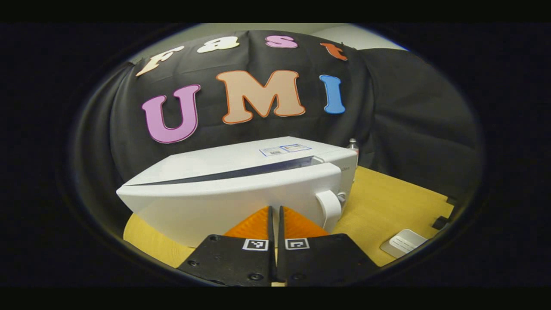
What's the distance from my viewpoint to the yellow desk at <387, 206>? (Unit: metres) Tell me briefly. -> 0.293 metres from the camera.
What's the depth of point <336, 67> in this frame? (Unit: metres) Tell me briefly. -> Estimated at 0.545 metres.
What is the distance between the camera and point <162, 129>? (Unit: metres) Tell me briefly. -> 0.416 metres or so.
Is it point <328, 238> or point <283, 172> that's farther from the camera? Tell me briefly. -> I'd go with point <283, 172>.
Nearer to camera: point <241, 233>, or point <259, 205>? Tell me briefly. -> point <241, 233>
